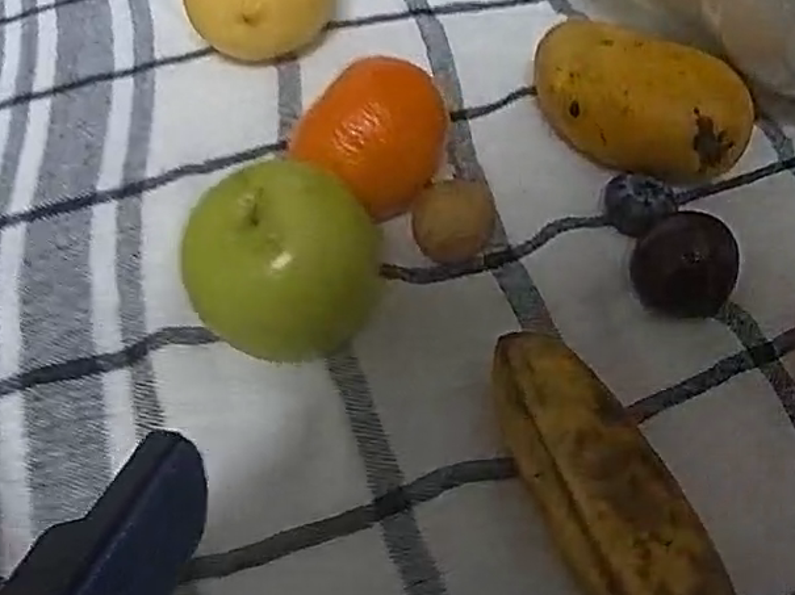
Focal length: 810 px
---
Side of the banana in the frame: right.
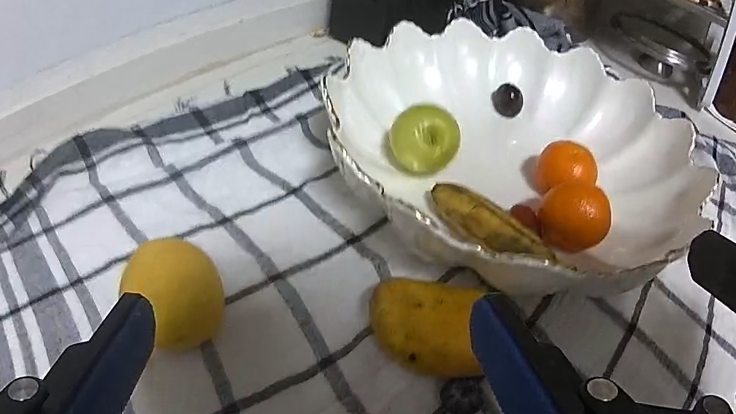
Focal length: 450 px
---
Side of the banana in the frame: right.
